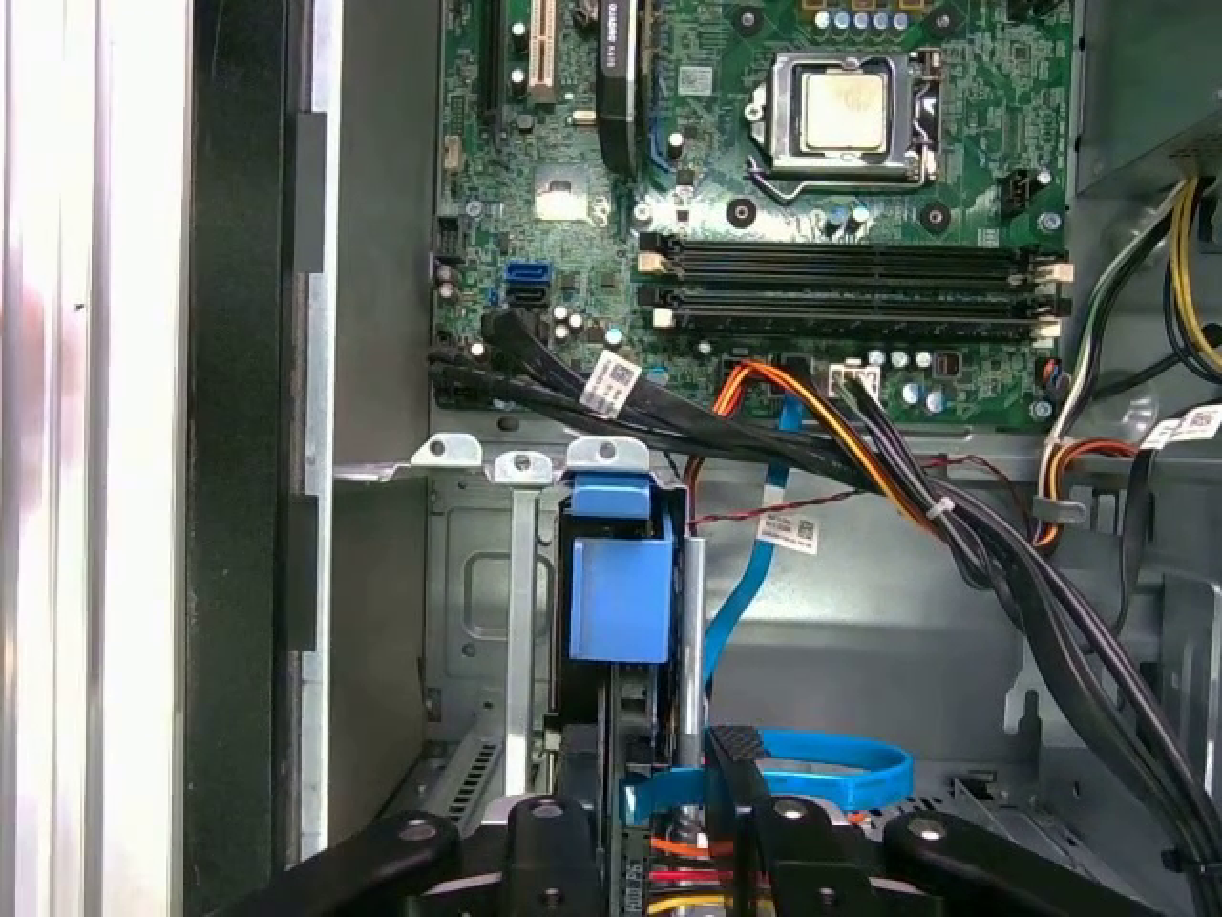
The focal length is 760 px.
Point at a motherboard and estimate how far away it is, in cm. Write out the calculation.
Position in the image: (808, 186)
Edges: (440, 214), (1064, 214)
Span in pixels = 1064 - 440 = 624 px
Actual span: about 24.4 cm
Depth = focal length * actual span / span in pixels = 760 * 24.4 / 624 = 29.7 cm
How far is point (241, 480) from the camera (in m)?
0.147
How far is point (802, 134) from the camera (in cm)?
29.1
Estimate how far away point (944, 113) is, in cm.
29.2
